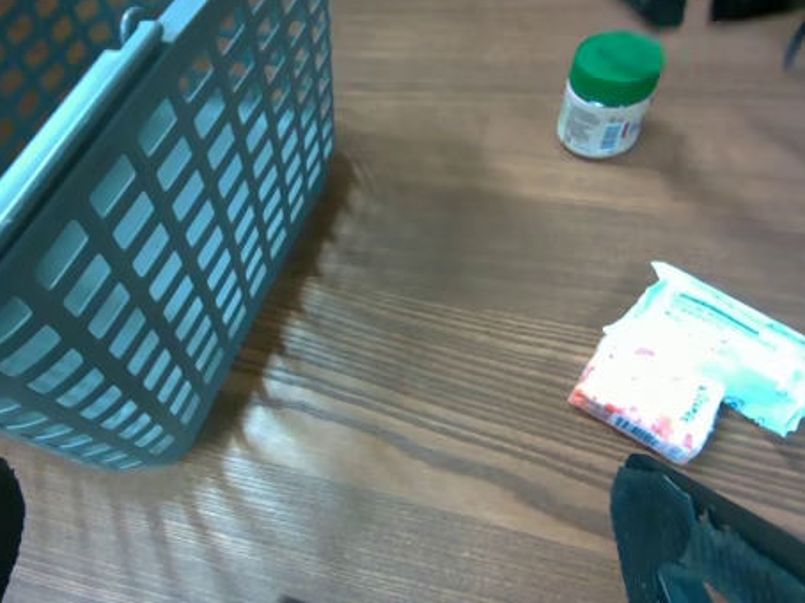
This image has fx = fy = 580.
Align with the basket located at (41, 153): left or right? Left.
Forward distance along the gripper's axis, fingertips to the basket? 110 mm.
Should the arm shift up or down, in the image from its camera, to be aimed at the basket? Up.
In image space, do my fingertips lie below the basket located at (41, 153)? Yes.
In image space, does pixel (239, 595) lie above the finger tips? No.
